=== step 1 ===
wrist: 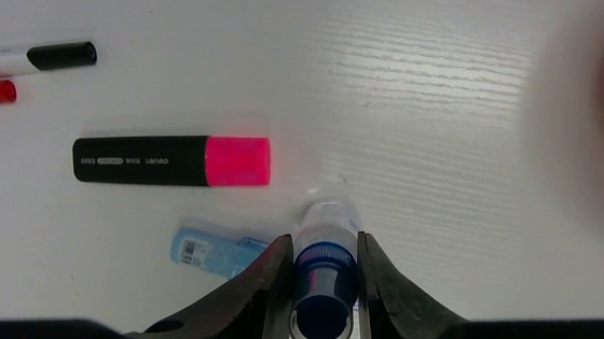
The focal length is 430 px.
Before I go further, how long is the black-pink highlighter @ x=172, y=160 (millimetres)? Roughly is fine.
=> around 106 mm
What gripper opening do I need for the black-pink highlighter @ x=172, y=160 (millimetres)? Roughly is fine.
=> around 26 mm
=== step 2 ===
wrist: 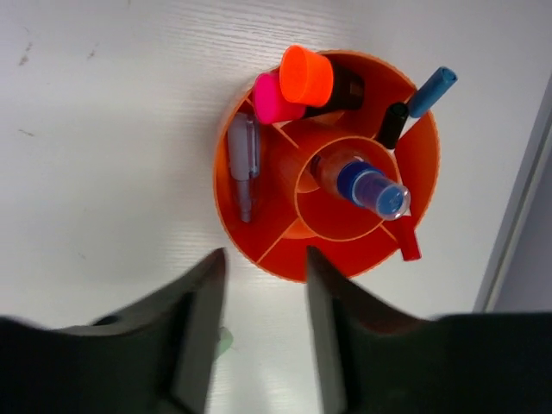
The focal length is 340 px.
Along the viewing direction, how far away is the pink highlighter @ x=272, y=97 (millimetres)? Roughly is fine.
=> around 182 mm
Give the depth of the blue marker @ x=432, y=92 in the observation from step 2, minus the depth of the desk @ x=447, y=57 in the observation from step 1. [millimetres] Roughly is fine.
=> -40 mm
